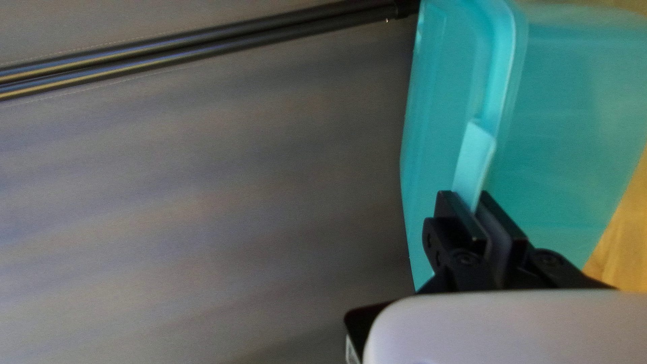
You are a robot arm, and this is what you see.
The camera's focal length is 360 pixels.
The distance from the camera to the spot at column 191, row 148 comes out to 55 cm.
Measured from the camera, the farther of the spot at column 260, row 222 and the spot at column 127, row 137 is the spot at column 260, row 222.
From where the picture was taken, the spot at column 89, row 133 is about 51 cm away.
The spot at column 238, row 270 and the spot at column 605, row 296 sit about 60 cm from each other.
